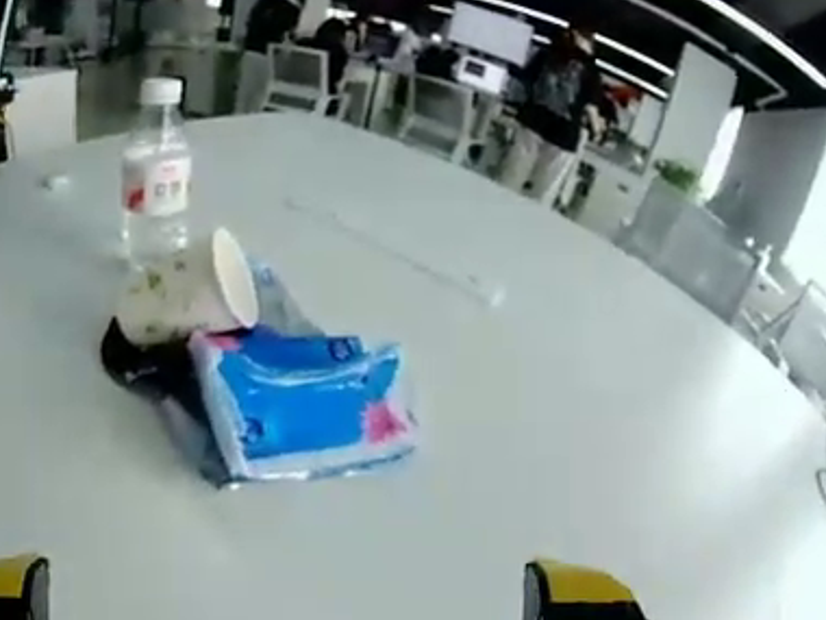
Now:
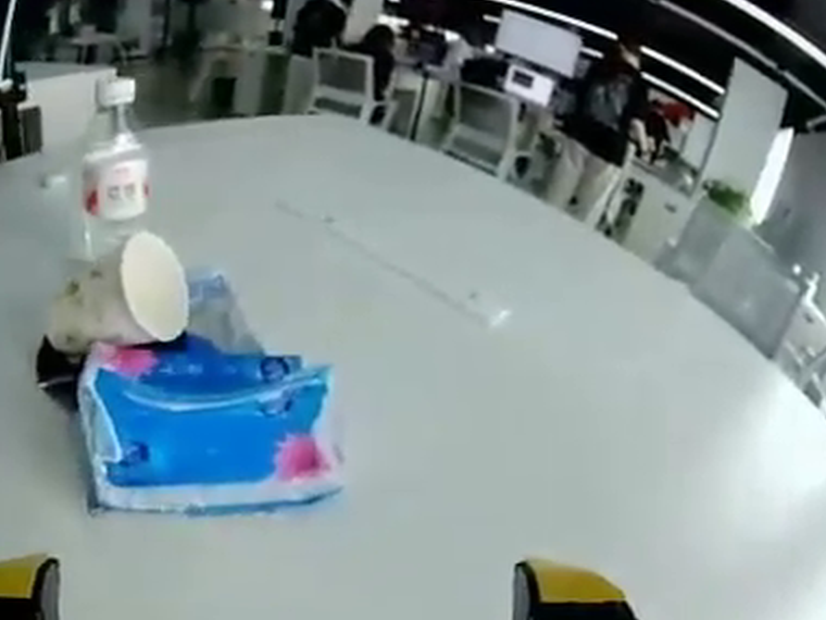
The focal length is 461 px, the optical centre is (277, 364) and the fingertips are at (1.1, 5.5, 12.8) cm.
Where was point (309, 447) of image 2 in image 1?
[385, 413]
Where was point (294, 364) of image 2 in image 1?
[355, 344]
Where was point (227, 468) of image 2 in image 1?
[327, 436]
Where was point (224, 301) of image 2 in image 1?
[275, 291]
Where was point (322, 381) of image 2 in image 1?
[395, 356]
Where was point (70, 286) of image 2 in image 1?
[149, 278]
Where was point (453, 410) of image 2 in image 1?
[481, 378]
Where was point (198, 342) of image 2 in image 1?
[261, 329]
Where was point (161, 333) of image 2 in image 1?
[247, 320]
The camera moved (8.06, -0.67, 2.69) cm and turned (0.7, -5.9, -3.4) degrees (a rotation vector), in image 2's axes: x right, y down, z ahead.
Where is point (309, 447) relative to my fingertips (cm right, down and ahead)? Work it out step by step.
Match in image 1: (385, 413)
Lens distortion: small
Without the rotation = (385, 413) rotated by (-0.7, 5.9, 3.4) degrees = (433, 428)
Disparity in x = 433 - 309 = 124 px
Pixels from centre = 433 - 277 = 156 px
Depth = (focal length * move right - pixels from centre * move ahead) / disparity = (461 * 8.06 - 156 * 2.69) / 124 = (3715.66 - 419.64) / 124 = 3296.02 / 124 = 26.6 cm
Right of the camera = (x - centre x) * depth / focal length = (309 - 277) * 26.6 / 461 = 1.8 cm
Down from the camera = (y - centre y) * depth / focal length = (447 - 364) * 26.6 / 461 = 4.8 cm
Offset = (right, down, depth) - fingertips = (1.8, 4.8, 26.6) - (1.1, 5.5, 12.8) = (0.7, -0.7, 13.8) cm
Is that point where the fingertips would close? no
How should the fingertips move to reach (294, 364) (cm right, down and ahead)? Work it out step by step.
Match in image 1: (355, 344)
Lens distortion: small
Without the rotation = (355, 344) rotated by (-0.7, 5.9, 3.4) degrees = (406, 355)
Disparity in x = 406 - 294 = 112 px
Pixels from centre = 406 - 277 = 129 px
Depth = (focal length * move right - pixels from centre * move ahead) / disparity = (461 * 8.06 - 129 * 2.69) / 112 = (3715.66 - 347.01) / 112 = 3368.65 / 112 = 30.1 cm
Right of the camera = (x - centre x) * depth / focal length = (294 - 277) * 30.1 / 461 = 1.1 cm
Down from the camera = (y - centre y) * depth / focal length = (364 - 364) * 30.1 / 461 = 0.0 cm
Offset = (right, down, depth) - fingertips = (1.1, 0.0, 30.1) - (1.1, 5.5, 12.8) = (0.0, -5.5, 17.3) cm
Is that point where the fingertips would close? no
